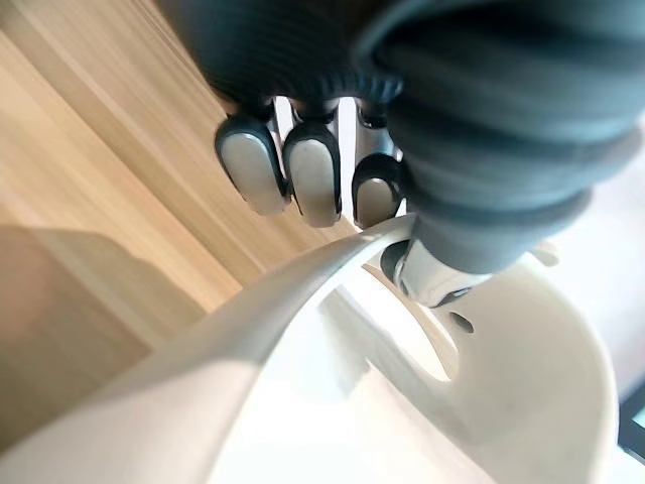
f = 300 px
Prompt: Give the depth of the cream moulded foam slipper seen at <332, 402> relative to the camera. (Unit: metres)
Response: Roughly 0.134 metres from the viewpoint.

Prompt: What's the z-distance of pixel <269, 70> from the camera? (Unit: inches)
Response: Roughly 2.6 inches.

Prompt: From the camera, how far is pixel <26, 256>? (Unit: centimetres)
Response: Close to 12.2 centimetres.

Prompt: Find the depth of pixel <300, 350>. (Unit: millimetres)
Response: Roughly 126 millimetres.

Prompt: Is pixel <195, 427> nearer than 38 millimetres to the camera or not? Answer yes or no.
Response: No.

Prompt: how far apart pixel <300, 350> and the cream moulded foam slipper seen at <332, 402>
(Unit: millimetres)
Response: About 30 millimetres.

